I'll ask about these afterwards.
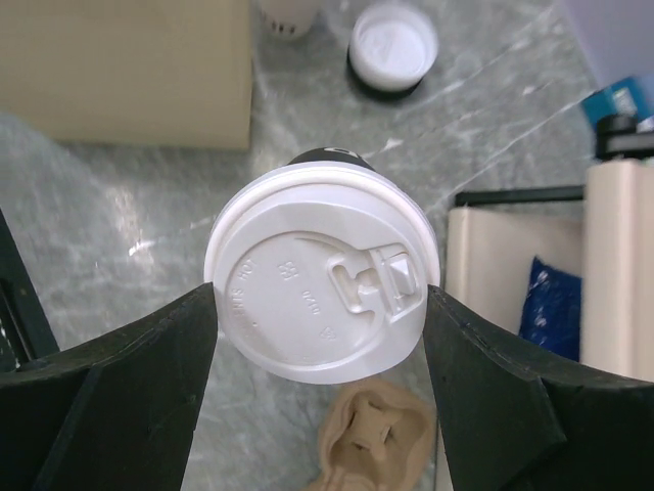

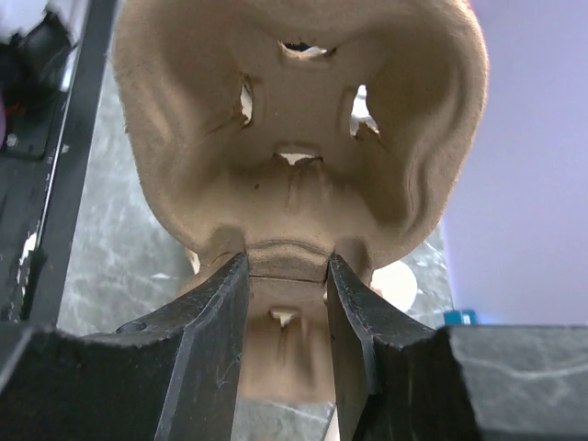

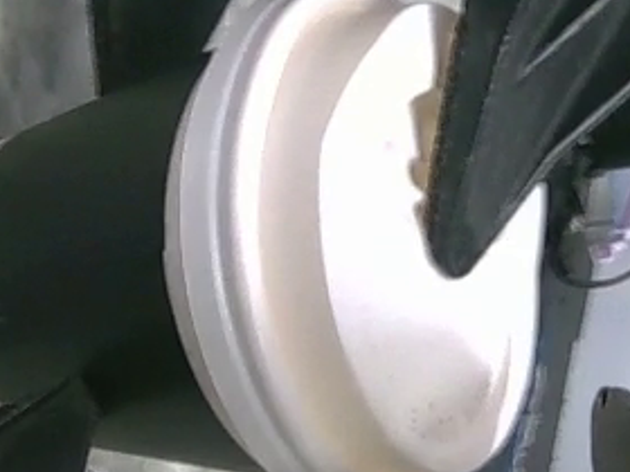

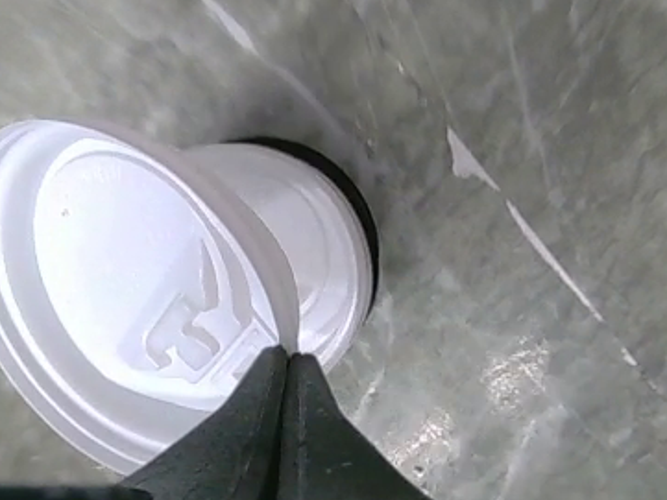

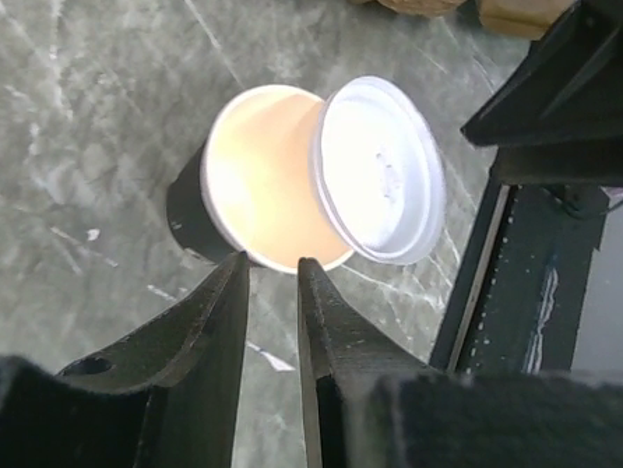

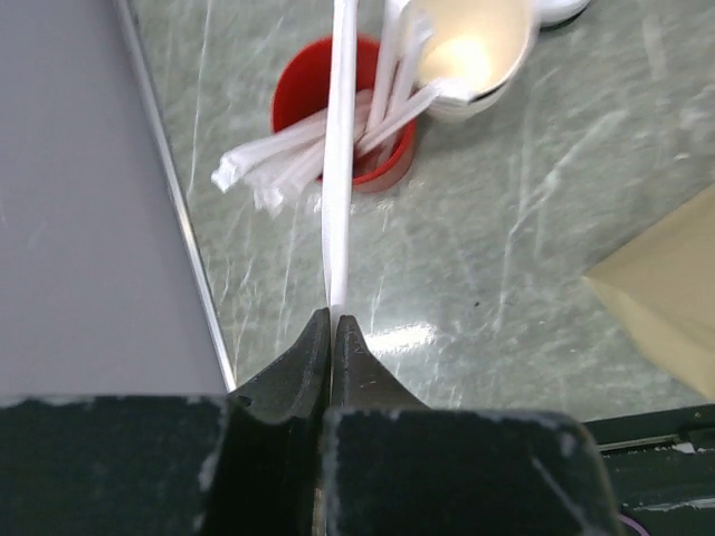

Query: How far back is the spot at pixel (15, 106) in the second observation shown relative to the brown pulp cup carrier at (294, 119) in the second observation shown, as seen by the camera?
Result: 35.1cm.
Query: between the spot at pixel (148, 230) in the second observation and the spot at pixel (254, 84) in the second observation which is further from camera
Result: The spot at pixel (148, 230) in the second observation.
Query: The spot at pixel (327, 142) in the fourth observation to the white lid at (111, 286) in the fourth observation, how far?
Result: 14.2cm.
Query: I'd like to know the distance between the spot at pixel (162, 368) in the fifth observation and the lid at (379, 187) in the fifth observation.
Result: 20.3cm.
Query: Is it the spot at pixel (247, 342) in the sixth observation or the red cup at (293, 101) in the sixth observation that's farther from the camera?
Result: The spot at pixel (247, 342) in the sixth observation.
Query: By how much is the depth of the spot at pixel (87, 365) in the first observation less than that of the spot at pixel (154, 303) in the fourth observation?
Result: 9.8cm.
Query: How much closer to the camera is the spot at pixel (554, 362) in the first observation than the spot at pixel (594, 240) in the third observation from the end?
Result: 21.3cm.
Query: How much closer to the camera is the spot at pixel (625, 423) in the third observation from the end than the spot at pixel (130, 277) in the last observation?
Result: 12.3cm.
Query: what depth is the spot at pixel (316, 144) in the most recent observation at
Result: 33.3cm.
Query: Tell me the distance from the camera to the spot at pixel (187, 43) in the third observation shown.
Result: 20.9cm.
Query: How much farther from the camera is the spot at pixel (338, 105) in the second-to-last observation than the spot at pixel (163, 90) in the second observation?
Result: 14.4cm.
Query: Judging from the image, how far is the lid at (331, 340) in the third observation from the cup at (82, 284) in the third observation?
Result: 4.7cm.
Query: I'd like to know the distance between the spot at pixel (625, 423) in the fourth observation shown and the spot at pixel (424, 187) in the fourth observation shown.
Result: 13.1cm.
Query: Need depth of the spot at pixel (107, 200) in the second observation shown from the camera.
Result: 50.9cm.
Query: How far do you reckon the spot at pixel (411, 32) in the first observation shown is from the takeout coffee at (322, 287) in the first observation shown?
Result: 40.5cm.
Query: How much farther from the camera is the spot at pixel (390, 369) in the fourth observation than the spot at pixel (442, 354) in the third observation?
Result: 16.4cm.
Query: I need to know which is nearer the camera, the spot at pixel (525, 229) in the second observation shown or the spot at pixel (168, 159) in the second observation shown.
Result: The spot at pixel (168, 159) in the second observation shown.
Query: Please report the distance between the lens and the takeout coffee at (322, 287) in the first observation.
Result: 13.8cm.
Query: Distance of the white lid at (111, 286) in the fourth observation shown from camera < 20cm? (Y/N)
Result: Y.
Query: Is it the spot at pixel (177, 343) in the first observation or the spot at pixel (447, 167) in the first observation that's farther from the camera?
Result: The spot at pixel (447, 167) in the first observation.
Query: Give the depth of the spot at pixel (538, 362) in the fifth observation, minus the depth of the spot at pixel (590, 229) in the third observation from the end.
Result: 18.8cm.
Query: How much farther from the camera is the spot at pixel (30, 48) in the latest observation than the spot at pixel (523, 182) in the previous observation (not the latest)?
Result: 6.5cm.
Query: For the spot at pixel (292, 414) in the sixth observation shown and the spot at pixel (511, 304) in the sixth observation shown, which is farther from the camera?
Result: The spot at pixel (511, 304) in the sixth observation shown.
